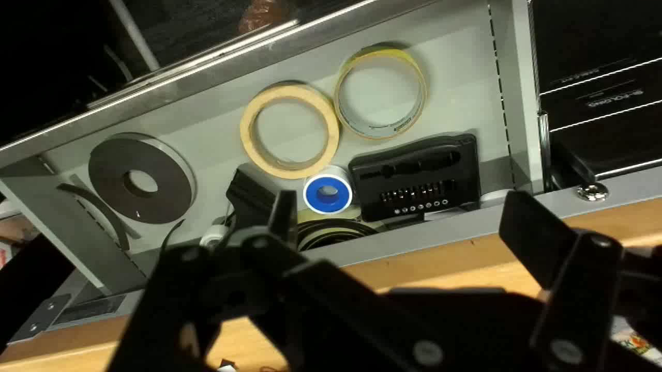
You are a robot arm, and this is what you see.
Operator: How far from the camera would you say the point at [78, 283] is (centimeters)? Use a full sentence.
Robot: The point at [78, 283] sits 49.3cm from the camera.
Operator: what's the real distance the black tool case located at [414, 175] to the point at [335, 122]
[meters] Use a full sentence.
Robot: distance from the black tool case located at [414, 175] to the point at [335, 122] is roughly 0.099m
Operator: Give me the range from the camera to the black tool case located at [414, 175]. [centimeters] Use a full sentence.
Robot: Measured from the camera, the black tool case located at [414, 175] is 39.4cm away.
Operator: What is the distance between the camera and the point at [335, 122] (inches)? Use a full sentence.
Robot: The distance from the camera to the point at [335, 122] is 14.7in.
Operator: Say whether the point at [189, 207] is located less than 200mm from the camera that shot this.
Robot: no
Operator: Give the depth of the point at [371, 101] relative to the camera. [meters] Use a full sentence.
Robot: From the lens, the point at [371, 101] is about 0.370m away.
